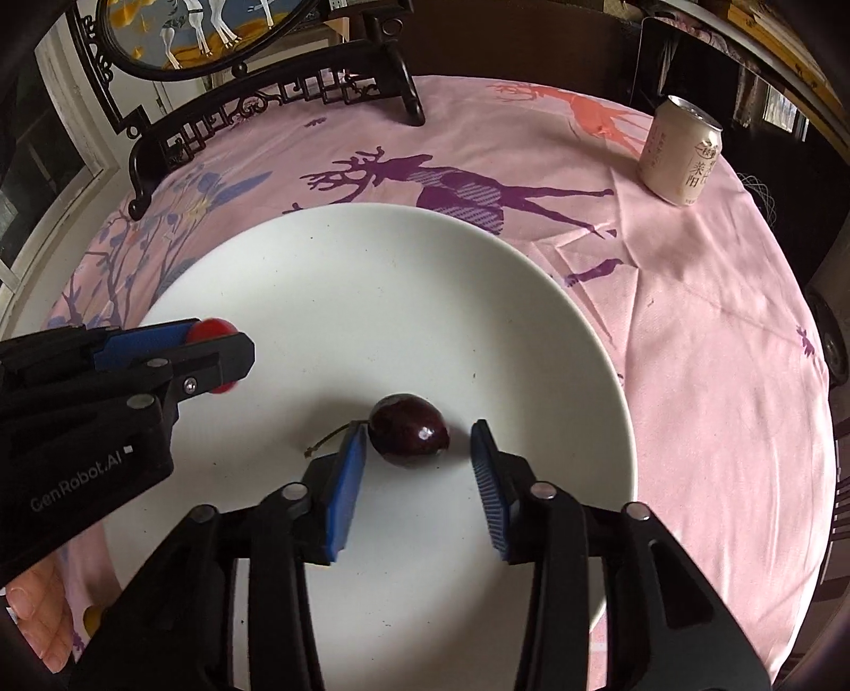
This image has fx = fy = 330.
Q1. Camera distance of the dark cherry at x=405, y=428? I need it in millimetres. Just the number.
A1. 105

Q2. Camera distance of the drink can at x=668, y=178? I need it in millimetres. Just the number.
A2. 182

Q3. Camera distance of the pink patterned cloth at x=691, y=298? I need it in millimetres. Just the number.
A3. 146

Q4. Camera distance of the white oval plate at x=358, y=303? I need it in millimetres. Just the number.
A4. 158

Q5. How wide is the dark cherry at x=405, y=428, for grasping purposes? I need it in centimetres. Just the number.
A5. 2.7

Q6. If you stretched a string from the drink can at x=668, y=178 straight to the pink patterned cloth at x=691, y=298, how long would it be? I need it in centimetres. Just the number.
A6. 12.0

